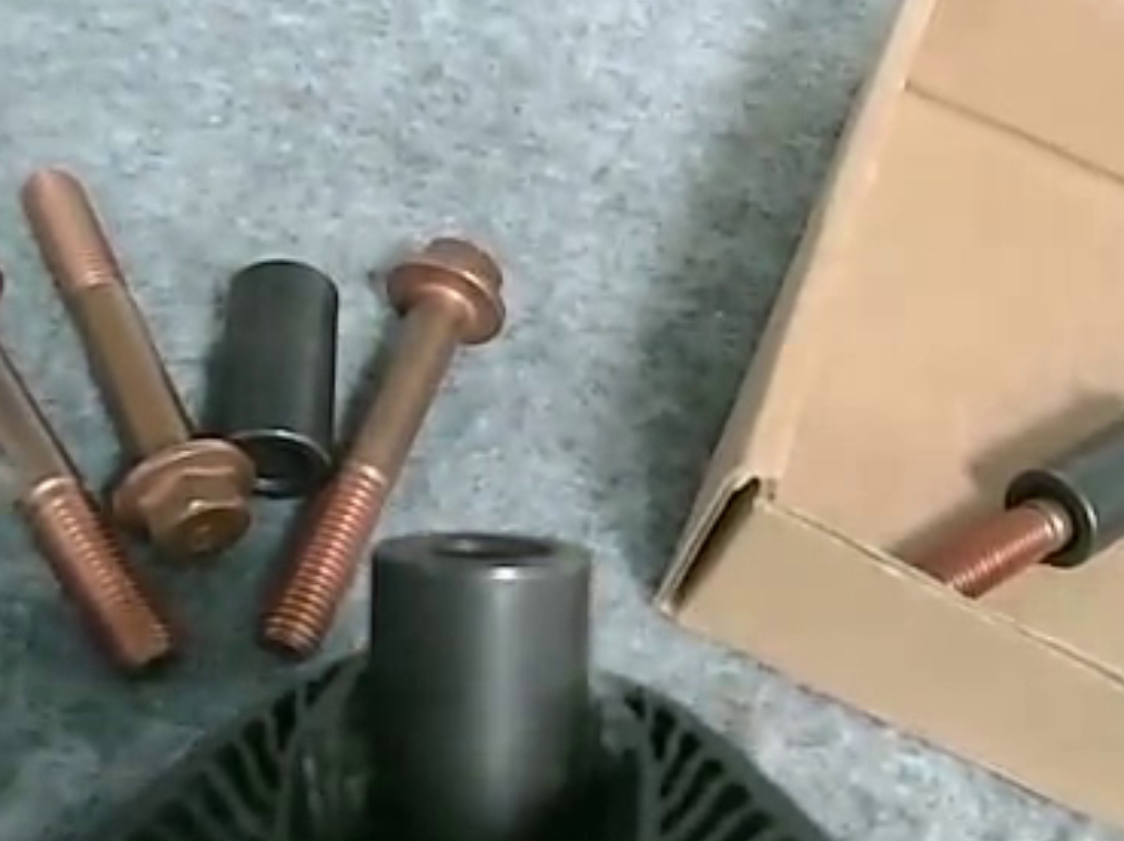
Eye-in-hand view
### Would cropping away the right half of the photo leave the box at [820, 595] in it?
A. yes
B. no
B

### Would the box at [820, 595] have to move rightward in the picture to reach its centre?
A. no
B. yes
A

